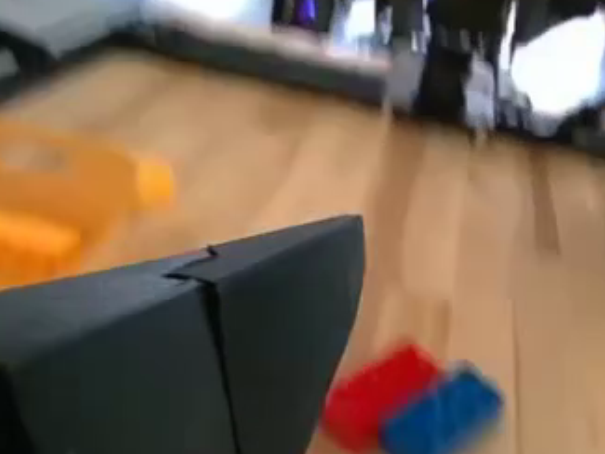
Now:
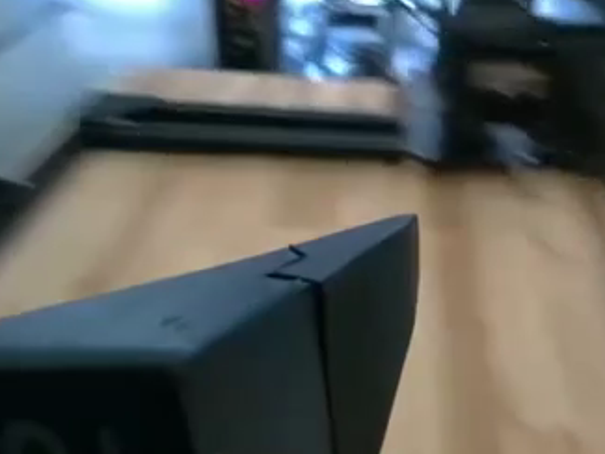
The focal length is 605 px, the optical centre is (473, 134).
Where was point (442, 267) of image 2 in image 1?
[383, 179]
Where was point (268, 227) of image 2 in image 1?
[245, 126]
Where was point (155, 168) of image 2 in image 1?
[167, 72]
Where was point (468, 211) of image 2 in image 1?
[422, 150]
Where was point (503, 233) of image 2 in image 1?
[448, 170]
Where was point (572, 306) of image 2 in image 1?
[488, 227]
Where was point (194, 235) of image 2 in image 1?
[182, 118]
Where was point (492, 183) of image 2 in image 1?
[454, 137]
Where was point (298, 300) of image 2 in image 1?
on the gripper
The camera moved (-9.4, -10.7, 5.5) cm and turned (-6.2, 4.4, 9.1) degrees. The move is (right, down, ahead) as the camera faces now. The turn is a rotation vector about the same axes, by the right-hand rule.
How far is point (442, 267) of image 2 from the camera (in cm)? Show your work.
Same point in image 1: (383, 179)
Lens distortion: small
Corrected for the turn = (383, 179) rotated by (6.2, -4.4, -9.1) degrees = (339, 131)
Parallax in y = 131 - 267 = -136 px
Pixels from centre = 131 - 134 = -3 px
Depth = (focal length · move down - pixels from centre · move ahead) / parallax = (605 · (-10.7) - (-3) · 5.5) / (-136) = (-6473.5 - (-16.5)) / (-136) = -6457 / (-136) = 47.5 cm
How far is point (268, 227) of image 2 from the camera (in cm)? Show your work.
Same point in image 1: (245, 126)
Lens distortion: small
Corrected for the turn = (245, 126) rotated by (6.2, -4.4, -9.1) degrees = (186, 101)
Parallax in y = 101 - 227 = -126 px
Pixels from centre = 101 - 134 = -33 px
Depth = (focal length · move down - pixels from centre · move ahead) / parallax = (605 · (-10.7) - (-33) · 5.5) / (-126) = (-6473.5 - (-181.5)) / (-126) = -6292 / (-126) = 49.9 cm
